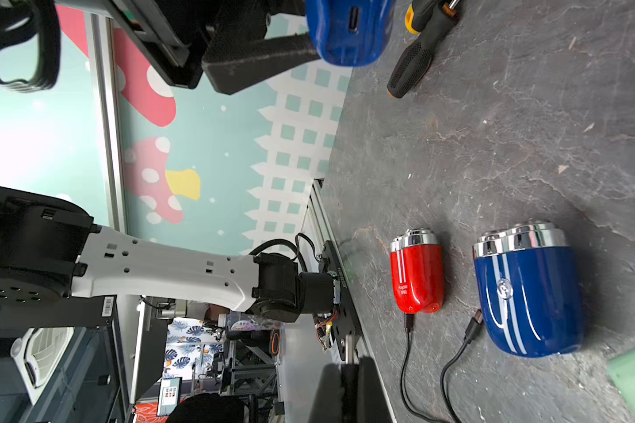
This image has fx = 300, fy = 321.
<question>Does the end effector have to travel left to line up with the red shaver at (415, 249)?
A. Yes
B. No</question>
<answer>B.</answer>
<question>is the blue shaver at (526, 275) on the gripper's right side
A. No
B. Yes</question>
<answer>B.</answer>
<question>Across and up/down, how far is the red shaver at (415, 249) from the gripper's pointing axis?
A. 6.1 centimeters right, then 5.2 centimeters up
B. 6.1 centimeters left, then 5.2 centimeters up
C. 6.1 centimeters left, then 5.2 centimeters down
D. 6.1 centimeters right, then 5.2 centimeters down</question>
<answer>D.</answer>
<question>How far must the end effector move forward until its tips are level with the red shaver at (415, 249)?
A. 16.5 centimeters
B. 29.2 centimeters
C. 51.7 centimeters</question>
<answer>A.</answer>
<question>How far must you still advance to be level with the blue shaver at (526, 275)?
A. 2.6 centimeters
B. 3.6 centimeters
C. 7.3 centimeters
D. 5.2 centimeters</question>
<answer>C.</answer>
